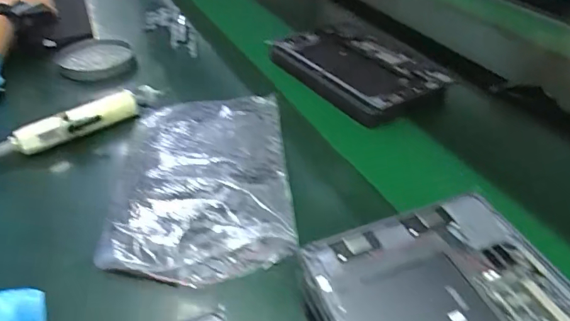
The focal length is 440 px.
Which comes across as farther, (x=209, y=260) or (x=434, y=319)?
(x=209, y=260)

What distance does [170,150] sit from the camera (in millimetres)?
494

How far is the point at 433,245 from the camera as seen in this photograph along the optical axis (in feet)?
1.129

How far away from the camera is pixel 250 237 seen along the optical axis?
0.415 meters

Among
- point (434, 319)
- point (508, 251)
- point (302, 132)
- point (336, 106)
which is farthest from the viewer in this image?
point (336, 106)

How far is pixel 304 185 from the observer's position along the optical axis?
18.82 inches

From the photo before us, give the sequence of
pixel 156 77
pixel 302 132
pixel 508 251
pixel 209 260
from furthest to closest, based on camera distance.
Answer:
pixel 156 77 → pixel 302 132 → pixel 209 260 → pixel 508 251

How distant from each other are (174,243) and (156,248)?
0.054 ft

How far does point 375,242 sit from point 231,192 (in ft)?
0.528

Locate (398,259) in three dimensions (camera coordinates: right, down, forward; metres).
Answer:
(0.087, 0.075, 0.338)

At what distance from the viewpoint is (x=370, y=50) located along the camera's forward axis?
722 millimetres

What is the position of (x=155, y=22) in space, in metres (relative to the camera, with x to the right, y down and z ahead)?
(-0.249, -0.263, 0.845)

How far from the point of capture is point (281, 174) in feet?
1.576

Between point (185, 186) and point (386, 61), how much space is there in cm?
40.9

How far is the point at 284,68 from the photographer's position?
0.710 metres

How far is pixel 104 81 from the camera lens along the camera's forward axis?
0.692 meters

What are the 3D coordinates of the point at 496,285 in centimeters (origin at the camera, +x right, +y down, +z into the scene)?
(15.0, 8.9, 31.4)

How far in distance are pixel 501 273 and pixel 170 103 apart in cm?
44.0

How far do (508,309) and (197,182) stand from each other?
28.9 cm

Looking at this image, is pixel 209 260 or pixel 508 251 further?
pixel 209 260

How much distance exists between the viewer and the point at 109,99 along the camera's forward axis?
56.6 centimetres

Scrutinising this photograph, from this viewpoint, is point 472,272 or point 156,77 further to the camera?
point 156,77

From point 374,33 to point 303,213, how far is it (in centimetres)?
45.7
